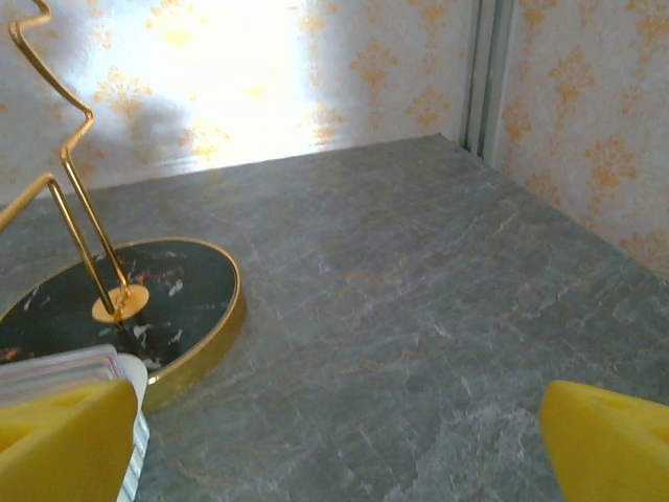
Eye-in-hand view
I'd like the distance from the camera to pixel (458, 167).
Close to 45.8 cm.
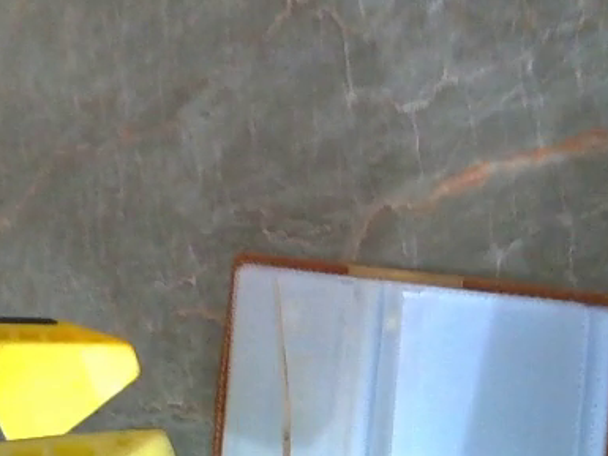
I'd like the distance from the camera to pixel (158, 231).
Close to 29.4 cm.
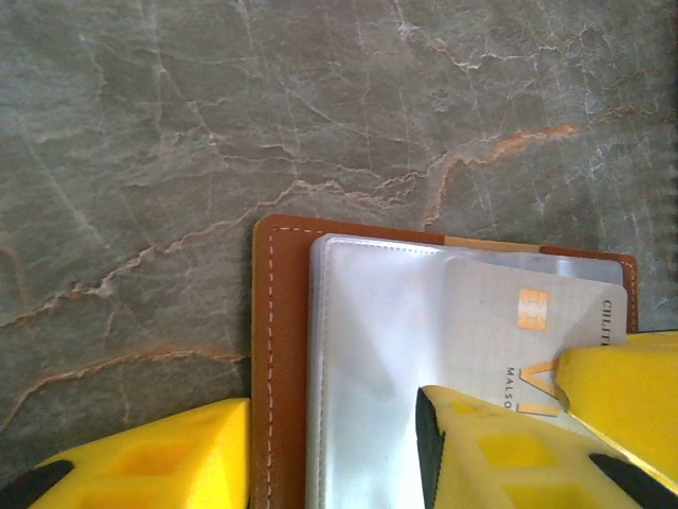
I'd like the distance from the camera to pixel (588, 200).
Close to 16.8 cm.
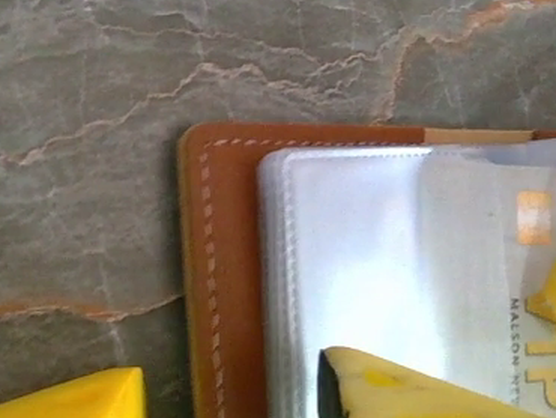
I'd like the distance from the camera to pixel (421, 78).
Close to 13.5 cm.
